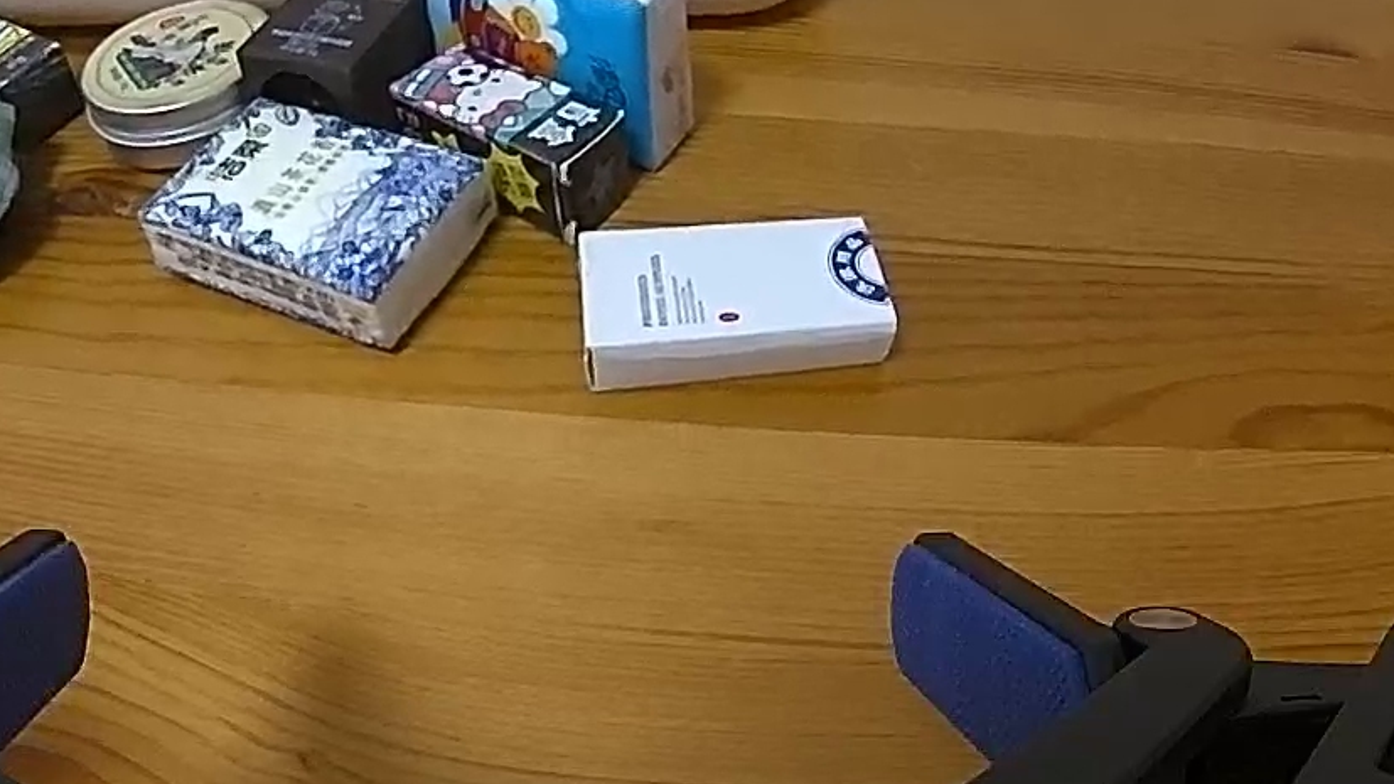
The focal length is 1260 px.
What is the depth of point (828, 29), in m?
0.332
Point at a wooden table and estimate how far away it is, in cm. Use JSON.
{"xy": [1192, 117], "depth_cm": 29.2}
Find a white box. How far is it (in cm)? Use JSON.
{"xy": [737, 302], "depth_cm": 24.0}
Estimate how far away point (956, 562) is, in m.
0.122
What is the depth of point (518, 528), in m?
0.224
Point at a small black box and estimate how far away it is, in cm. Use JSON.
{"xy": [341, 41], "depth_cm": 29.0}
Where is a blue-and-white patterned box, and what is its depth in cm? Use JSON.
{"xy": [324, 218], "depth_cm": 25.7}
